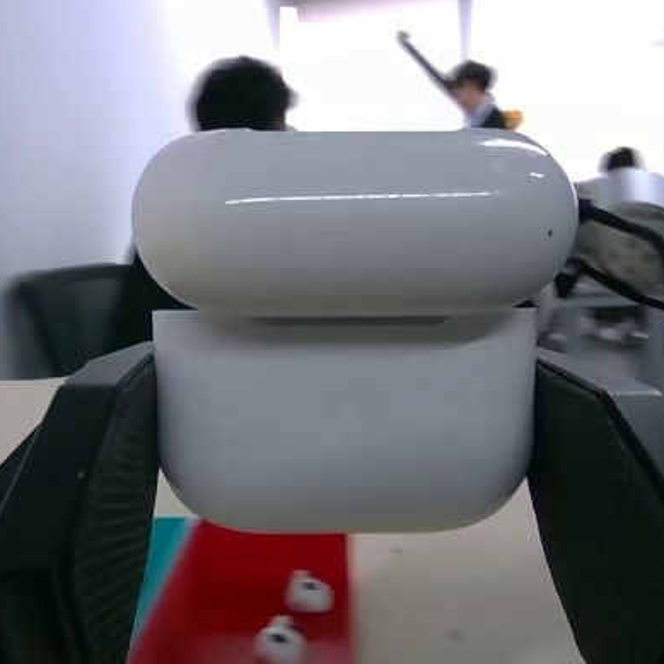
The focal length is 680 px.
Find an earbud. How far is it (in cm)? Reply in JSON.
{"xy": [280, 646], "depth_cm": 29.2}
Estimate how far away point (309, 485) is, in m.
0.09
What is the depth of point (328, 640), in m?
0.31
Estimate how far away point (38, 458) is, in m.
0.07
